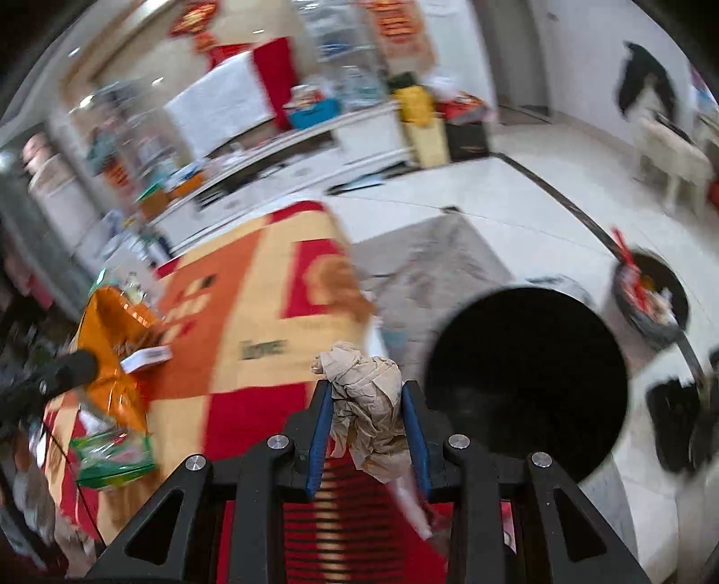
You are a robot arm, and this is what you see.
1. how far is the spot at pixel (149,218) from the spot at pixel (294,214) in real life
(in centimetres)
~187.1 centimetres
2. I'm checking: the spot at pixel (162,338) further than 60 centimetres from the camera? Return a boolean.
false
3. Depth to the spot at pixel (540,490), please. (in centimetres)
~5.0 centimetres
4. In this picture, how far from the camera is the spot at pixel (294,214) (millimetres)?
~471 millimetres
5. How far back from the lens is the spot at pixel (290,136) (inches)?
~54.3 inches
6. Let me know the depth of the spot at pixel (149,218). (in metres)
~1.513 metres
